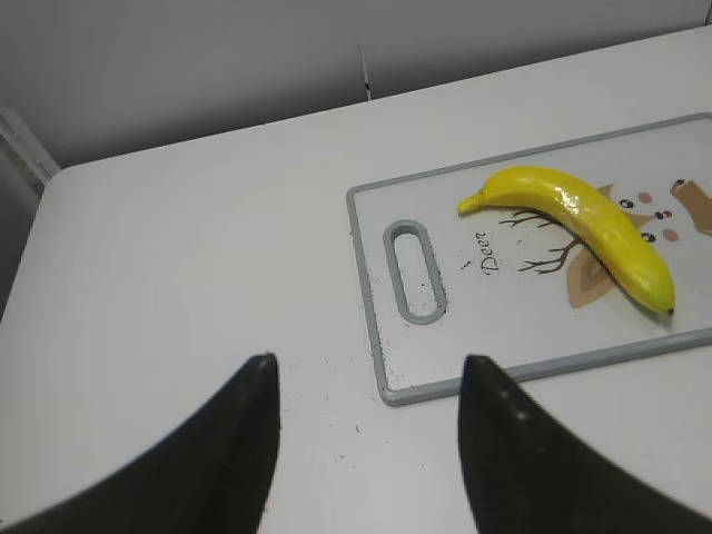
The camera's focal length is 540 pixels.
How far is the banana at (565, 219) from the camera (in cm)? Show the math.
True span ≈ 16.0 cm
Edge pixels: (487, 181), (668, 270)
Span in pixels = √((668 - 487)² + (270 - 181)²) = 202 px
Depth = focal length × true span / span in pixels = 540 × 16.0 / 202 = 42.8 cm
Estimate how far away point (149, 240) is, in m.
0.577
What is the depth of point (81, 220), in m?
0.620
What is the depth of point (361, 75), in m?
0.653
